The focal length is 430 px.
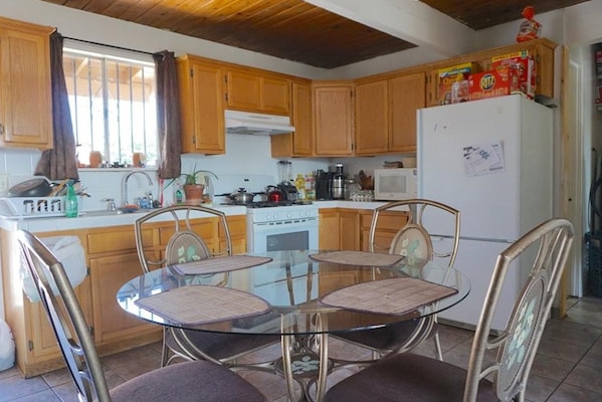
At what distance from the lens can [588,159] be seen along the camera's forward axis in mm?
4243

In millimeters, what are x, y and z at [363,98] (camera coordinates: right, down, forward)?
(621, -1017, 4305)

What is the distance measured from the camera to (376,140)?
4216 millimetres

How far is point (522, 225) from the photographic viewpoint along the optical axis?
291 cm

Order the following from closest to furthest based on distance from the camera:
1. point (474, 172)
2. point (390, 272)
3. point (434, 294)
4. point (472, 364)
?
1. point (472, 364)
2. point (434, 294)
3. point (390, 272)
4. point (474, 172)

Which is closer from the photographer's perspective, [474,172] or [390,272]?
[390,272]

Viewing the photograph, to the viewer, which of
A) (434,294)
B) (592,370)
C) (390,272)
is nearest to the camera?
(434,294)

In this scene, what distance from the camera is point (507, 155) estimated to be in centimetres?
290

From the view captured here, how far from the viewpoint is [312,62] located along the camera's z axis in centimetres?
476

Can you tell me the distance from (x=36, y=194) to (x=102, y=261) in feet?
1.94

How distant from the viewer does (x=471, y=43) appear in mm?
3860

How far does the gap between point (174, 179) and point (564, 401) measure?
9.95 ft

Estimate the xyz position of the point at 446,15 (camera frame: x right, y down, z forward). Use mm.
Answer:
(1183, -1506, 3518)

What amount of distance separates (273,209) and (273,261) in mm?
1600

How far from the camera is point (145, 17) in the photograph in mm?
3330

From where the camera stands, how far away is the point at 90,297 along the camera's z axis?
106 inches

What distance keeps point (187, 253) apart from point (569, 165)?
3140mm

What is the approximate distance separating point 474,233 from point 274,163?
216 cm

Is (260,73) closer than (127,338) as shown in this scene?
No

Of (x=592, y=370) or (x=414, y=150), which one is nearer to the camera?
(x=592, y=370)

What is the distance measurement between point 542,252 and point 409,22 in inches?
97.8

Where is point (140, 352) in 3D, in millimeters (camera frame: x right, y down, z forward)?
(-1061, 998, 2817)

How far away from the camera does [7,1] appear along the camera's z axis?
2.84m
